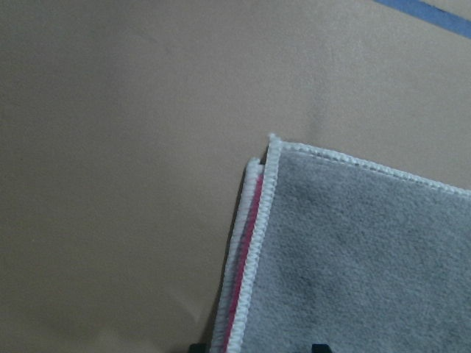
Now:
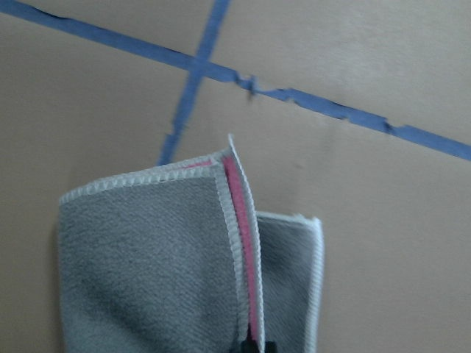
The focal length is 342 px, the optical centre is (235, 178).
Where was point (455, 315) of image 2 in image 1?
out of view
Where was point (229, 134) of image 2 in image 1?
out of view
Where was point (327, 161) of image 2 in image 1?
out of view
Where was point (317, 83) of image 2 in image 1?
out of view
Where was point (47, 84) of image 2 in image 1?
[395, 76]
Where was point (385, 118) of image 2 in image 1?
out of view
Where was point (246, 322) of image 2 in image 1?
out of view
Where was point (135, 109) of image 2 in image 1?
out of view
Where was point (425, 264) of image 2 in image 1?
out of view
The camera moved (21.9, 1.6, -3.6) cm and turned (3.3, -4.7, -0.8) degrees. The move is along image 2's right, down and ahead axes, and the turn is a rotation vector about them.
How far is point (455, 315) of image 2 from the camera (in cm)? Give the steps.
In image 1: out of view, so can't triangulate
Estimated depth ≈ 21.4 cm
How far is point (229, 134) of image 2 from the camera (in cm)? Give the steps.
In image 1: out of view, so can't triangulate
Estimated depth ≈ 21.7 cm
